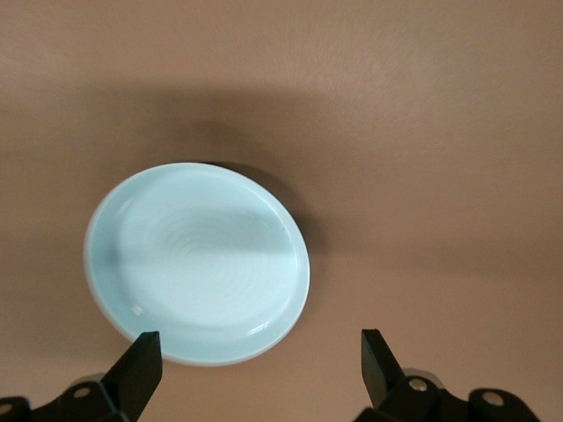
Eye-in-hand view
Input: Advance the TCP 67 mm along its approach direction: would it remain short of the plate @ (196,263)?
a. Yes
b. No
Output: a.
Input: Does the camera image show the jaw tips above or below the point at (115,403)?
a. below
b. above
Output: b.
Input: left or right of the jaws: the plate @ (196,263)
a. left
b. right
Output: a.
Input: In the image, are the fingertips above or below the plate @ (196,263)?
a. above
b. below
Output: b.
